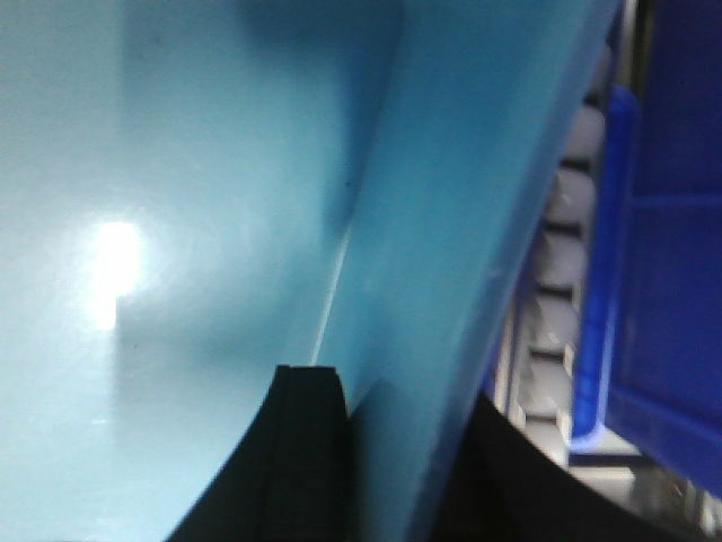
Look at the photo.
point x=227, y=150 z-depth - 164 mm
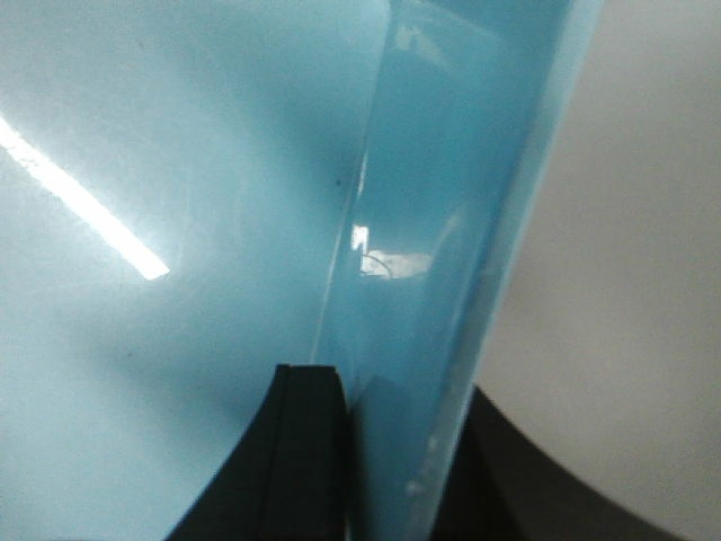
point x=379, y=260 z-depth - 122 mm
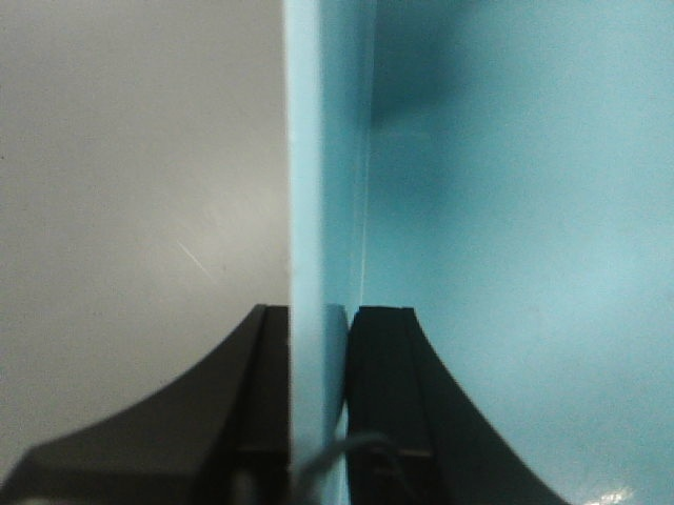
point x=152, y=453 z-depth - 61 mm
